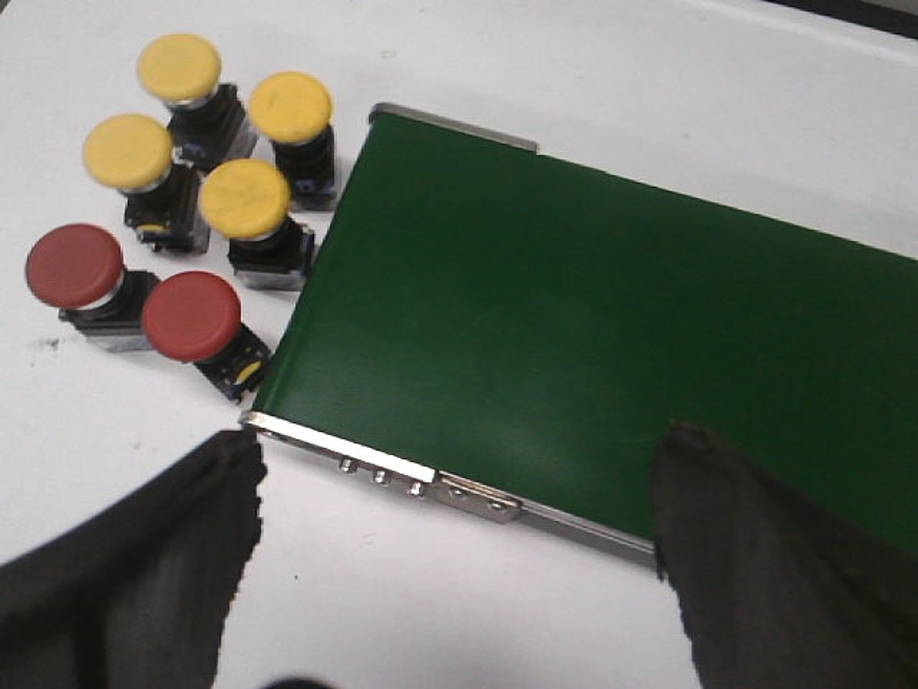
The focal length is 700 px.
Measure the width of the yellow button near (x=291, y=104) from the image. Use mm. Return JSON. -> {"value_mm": 37}
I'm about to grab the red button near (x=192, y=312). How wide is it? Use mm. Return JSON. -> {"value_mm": 38}
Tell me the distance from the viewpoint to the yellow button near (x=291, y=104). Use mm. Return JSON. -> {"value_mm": 321}
